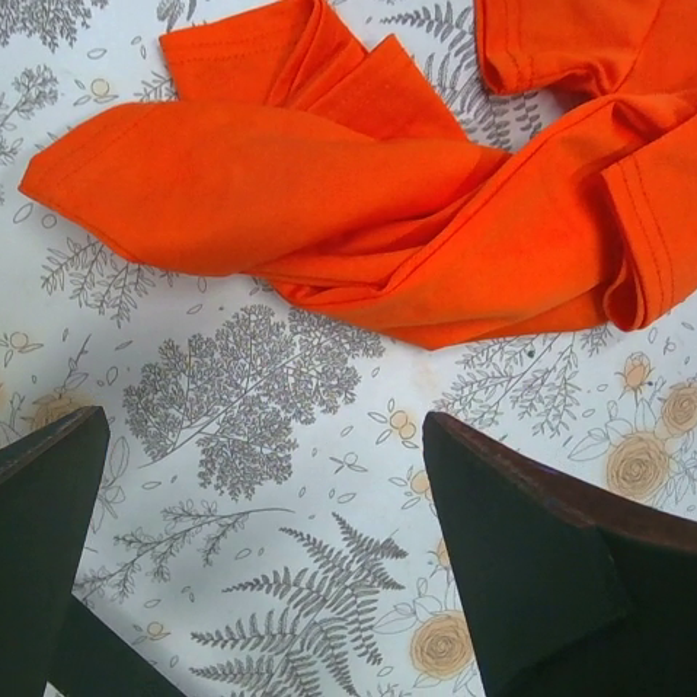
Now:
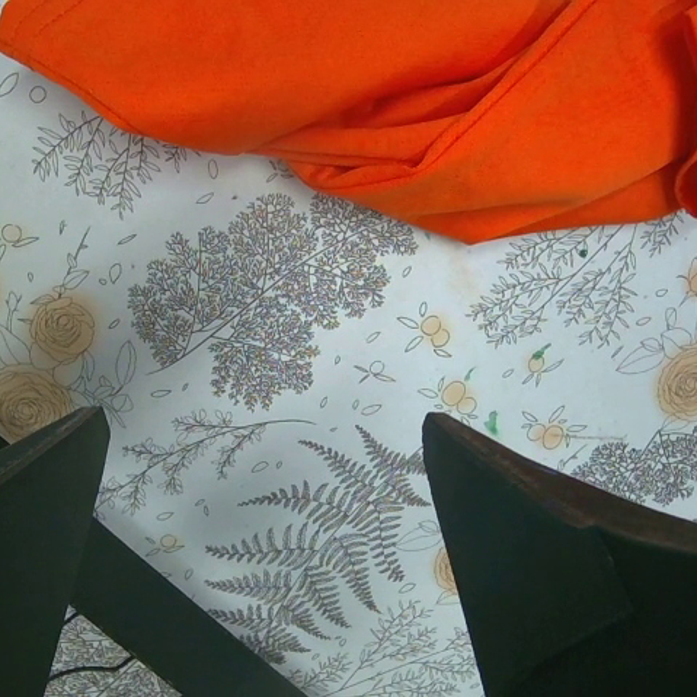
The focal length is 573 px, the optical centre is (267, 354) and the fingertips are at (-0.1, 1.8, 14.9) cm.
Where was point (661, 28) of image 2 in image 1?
[580, 183]
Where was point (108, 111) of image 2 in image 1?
[115, 245]
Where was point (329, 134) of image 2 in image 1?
[306, 260]
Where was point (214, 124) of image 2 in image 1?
[206, 252]
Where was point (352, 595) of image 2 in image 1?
[333, 680]
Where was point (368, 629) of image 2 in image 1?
out of view
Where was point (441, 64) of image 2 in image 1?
[400, 205]
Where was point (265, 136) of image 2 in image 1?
[250, 262]
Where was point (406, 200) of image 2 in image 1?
[374, 315]
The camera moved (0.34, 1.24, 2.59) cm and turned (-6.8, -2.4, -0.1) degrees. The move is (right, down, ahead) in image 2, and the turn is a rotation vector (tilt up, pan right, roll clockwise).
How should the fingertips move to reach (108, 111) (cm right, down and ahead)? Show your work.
In image 1: (115, 245)
Lens distortion: small
Corrected for the turn = (115, 245) rotated by (6.8, 2.4, 0.1) degrees = (137, 174)
Disparity in y = 174 - 111 = 63 px
Pixels from centre = 174 - 354 = -180 px
Depth = (focal length * move down - pixels from centre * move ahead) / disparity = (573 * 1.24 - (-180) * 2.59) / 63 = (710.52 - (-466.2)) / 63 = 1176.72 / 63 = 18.7 cm
Right of the camera = (x - centre x) * depth / focal length = (108 - 267) * 18.7 / 573 = -5.2 cm
Down from the camera = (y - centre y) * depth / focal length = (111 - 354) * 18.7 / 573 = -7.9 cm
From the fingertips = (right, down, depth) - fingertips = (-5.2, -7.9, 18.7) - (-0.1, 1.8, 14.9) = (-5.1, -9.7, 3.8) cm
Between the fingers? no
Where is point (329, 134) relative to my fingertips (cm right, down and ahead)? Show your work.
In image 1: (306, 260)
Lens distortion: small
Corrected for the turn = (306, 260) rotated by (6.8, 2.4, 0.1) degrees = (332, 188)
Disparity in y = 188 - 134 = 54 px
Pixels from centre = 188 - 354 = -166 px
Depth = (focal length * move down - pixels from centre * move ahead) / disparity = (573 * 1.24 - (-166) * 2.59) / 54 = (710.52 - (-429.94)) / 54 = 1140.46 / 54 = 21.1 cm
Right of the camera = (x - centre x) * depth / focal length = (329 - 267) * 21.1 / 573 = 2.3 cm
Down from the camera = (y - centre y) * depth / focal length = (134 - 354) * 21.1 / 573 = -8.1 cm
From the fingertips = (right, down, depth) - fingertips = (2.3, -8.1, 21.1) - (-0.1, 1.8, 14.9) = (2.4, -9.9, 6.2) cm
Between the fingers? no
